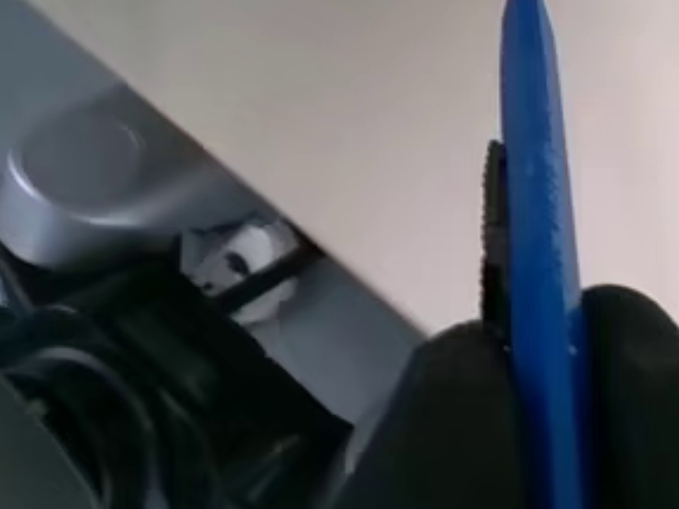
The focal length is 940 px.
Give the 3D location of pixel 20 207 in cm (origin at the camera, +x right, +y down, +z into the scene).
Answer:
(-16.4, -2.5, 52.1)

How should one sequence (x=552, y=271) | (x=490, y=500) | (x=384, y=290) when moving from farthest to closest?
1. (x=384, y=290)
2. (x=552, y=271)
3. (x=490, y=500)

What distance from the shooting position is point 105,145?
0.510m

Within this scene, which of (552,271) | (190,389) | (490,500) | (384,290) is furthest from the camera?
(190,389)

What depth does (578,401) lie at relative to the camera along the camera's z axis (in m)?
0.073

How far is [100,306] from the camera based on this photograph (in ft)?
1.519

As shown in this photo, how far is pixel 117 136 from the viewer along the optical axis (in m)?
0.511

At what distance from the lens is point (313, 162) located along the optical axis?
0.282 metres

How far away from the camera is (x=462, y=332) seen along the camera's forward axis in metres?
0.082

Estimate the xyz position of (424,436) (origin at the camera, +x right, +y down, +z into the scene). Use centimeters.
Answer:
(0.6, 1.3, 6.7)

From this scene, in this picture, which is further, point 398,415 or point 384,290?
point 384,290

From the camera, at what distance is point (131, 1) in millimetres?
314

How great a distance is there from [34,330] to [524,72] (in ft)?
1.247

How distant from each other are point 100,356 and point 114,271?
0.082 meters

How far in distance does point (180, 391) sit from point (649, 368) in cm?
37.8

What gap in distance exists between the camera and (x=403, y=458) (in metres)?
0.066

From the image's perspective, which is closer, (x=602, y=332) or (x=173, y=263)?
(x=602, y=332)

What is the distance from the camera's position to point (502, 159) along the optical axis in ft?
0.322

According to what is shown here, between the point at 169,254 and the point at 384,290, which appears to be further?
the point at 169,254

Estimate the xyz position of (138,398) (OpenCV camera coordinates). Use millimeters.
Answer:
(-85, 62, 424)

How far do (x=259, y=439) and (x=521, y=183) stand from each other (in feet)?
1.203

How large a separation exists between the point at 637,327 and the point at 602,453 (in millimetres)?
13
